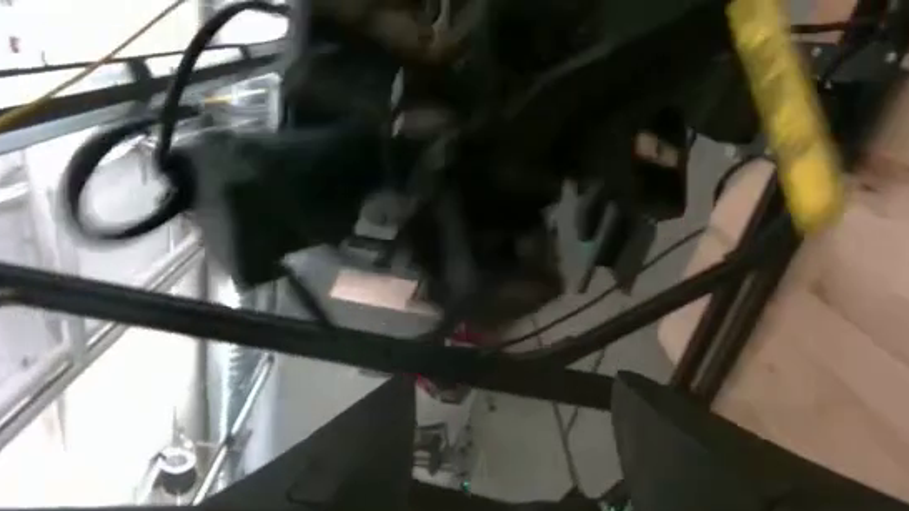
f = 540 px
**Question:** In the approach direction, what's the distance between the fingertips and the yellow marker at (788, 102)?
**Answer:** 3.1 centimetres.

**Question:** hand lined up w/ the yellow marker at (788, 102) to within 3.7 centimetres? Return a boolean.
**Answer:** False

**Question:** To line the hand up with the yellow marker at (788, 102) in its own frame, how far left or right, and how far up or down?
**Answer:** Right by 6.1 centimetres, up by 5.6 centimetres.

